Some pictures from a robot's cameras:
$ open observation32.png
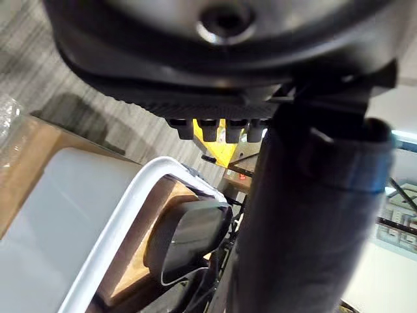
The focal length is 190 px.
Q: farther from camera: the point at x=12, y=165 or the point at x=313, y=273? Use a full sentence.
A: Comparing how far the point at x=12, y=165 and the point at x=313, y=273 are from the camera, the farther is the point at x=12, y=165.
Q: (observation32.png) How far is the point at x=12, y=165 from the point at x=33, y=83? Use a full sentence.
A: In the real scene, the point at x=12, y=165 and the point at x=33, y=83 are separated by 24.1 cm, point to point.
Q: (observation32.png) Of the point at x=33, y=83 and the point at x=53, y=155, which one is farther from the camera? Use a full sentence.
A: From the camera's viewpoint, the farther of the point at x=53, y=155 and the point at x=33, y=83 is the point at x=33, y=83.
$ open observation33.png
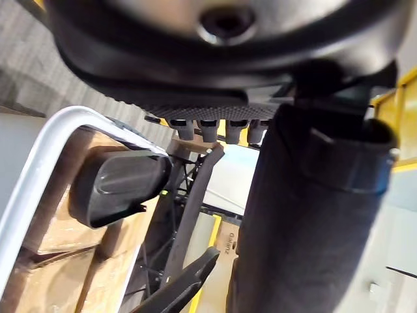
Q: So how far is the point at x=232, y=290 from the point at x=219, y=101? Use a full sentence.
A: distance from the point at x=232, y=290 to the point at x=219, y=101 is roughly 6.7 cm
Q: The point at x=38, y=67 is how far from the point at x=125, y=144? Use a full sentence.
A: distance from the point at x=125, y=144 to the point at x=38, y=67 is roughly 57.8 cm
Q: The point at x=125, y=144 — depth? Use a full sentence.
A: Measured from the camera, the point at x=125, y=144 is 41.7 cm away.
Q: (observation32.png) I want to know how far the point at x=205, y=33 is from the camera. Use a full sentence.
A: From the lens, the point at x=205, y=33 is about 4.1 cm away.
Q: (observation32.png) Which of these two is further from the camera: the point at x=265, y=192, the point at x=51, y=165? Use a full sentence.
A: Of the point at x=265, y=192 and the point at x=51, y=165, the one sitting further away is the point at x=51, y=165.
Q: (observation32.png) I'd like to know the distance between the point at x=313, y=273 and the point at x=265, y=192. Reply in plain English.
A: Straight-line distance, the point at x=313, y=273 to the point at x=265, y=192: 2.2 cm.
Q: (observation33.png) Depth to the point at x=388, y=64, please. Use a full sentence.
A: Along the camera's viewing axis, the point at x=388, y=64 is 4.4 cm out.
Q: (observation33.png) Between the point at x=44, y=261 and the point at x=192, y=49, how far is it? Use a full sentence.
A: As the crow flies, the point at x=192, y=49 to the point at x=44, y=261 is 39.5 cm.
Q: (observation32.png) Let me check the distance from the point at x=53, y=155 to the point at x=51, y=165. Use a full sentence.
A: The distance separating the point at x=53, y=155 and the point at x=51, y=165 is roughly 2.9 cm.
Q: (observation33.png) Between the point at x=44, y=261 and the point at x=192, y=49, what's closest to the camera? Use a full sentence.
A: Looking at the point at x=44, y=261 and the point at x=192, y=49, the camera sits closer to the point at x=192, y=49.
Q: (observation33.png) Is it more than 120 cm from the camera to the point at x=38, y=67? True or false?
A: False.
